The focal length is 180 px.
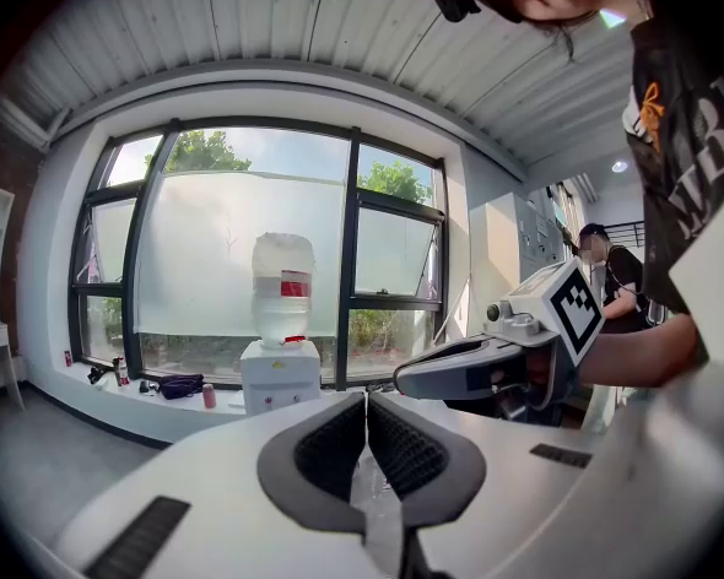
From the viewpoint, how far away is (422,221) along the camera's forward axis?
164.9cm

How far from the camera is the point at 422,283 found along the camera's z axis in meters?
1.66

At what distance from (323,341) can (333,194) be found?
116.8 cm

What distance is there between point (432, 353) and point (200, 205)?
5.773 feet

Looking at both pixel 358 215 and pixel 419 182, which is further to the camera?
pixel 419 182

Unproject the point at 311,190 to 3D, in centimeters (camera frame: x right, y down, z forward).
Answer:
(-40.1, -78.6, 135.8)

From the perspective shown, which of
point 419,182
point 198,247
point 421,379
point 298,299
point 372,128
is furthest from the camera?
point 419,182

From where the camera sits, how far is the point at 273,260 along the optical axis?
2.274 ft

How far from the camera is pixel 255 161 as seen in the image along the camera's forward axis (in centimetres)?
123.8

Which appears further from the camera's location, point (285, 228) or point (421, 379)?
point (285, 228)

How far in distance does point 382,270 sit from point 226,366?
4.746 feet

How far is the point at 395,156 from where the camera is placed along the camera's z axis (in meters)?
1.61

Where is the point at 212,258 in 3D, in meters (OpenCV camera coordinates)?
(-1.079, -0.241, 1.134)

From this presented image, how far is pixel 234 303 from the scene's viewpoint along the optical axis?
1.17 meters

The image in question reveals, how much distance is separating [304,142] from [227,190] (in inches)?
29.86

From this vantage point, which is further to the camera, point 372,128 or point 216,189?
point 372,128

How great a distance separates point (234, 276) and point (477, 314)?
182.3cm

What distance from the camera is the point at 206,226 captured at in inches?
44.18

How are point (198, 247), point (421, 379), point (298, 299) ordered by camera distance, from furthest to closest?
point (198, 247), point (298, 299), point (421, 379)

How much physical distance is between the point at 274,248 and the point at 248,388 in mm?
560

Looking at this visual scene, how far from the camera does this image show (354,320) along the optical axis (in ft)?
4.83

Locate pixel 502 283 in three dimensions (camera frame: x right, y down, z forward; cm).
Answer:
(96.4, -4.9, 109.7)

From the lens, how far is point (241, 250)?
1198 millimetres
